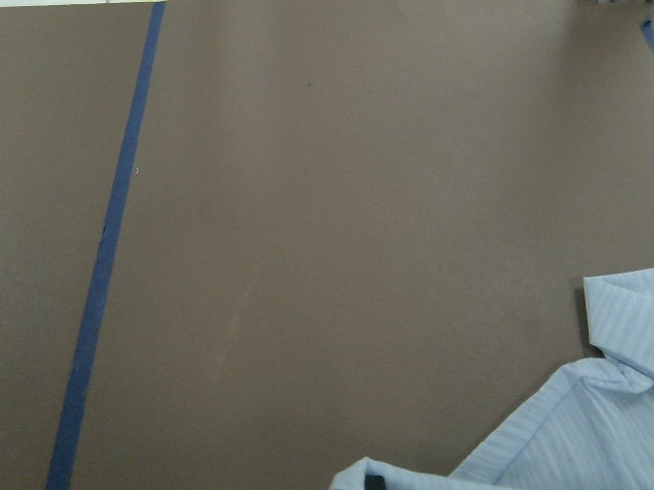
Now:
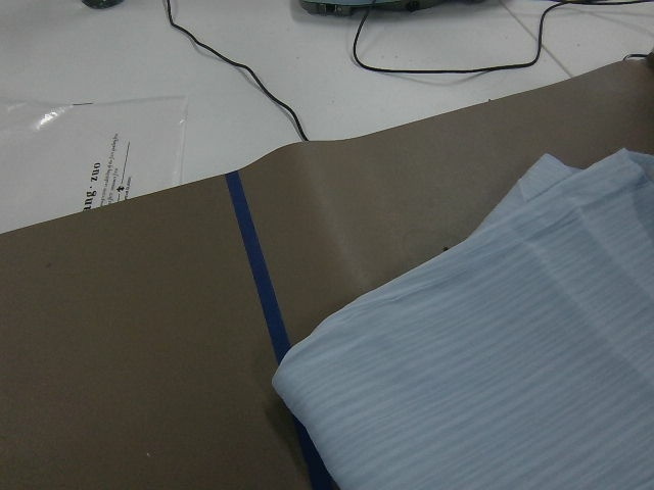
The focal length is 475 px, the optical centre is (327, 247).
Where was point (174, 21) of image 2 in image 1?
out of view
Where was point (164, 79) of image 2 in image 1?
out of view
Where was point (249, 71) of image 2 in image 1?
out of view
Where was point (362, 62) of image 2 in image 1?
out of view
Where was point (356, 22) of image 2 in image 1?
out of view
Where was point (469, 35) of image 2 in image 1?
out of view
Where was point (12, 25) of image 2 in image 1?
out of view
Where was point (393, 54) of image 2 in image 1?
out of view
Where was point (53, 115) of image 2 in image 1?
out of view
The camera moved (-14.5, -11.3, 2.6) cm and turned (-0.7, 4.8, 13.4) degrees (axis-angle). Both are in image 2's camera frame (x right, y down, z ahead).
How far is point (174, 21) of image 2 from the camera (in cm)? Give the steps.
In image 1: out of view, so can't triangulate
Estimated depth ~ 64.6 cm
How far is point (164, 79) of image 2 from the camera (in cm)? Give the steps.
In image 1: out of view, so can't triangulate
Estimated depth ~ 58.2 cm
